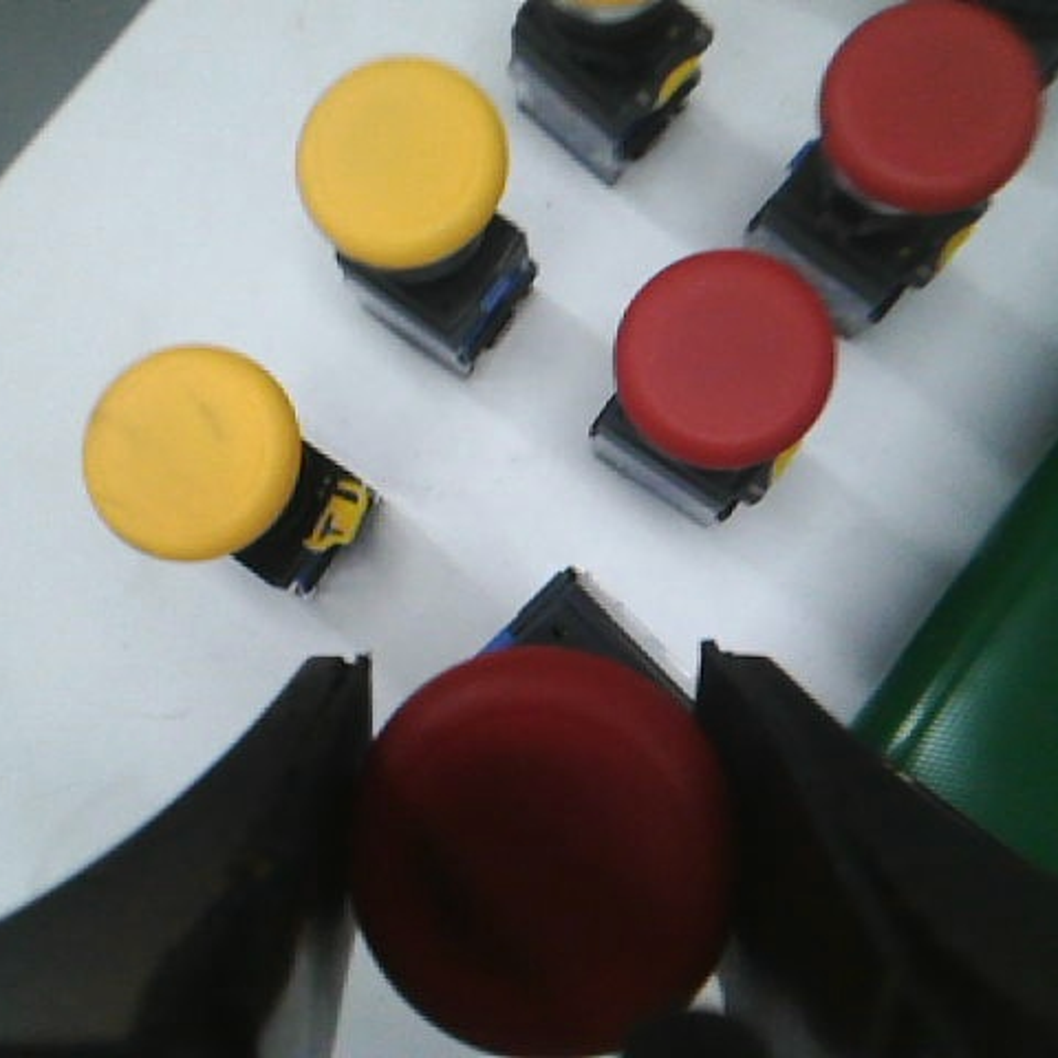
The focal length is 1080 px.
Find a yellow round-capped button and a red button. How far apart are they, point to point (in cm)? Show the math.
Yellow round-capped button: pixel (192, 446), depth ~ 18.8 cm
Red button: pixel (933, 89), depth ~ 19.0 cm
Offset in the image plane ~ 14.3 cm
Depth offset = 19.0 - 18.8 = 0.2 cm
Total distance = sqrt(offset in the image plane**2 + depth offset**2) = sqrt(14.3**2 + 0.2**2) = 14.3 cm
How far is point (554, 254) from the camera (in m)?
0.268
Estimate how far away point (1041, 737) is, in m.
0.178
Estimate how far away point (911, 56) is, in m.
0.191
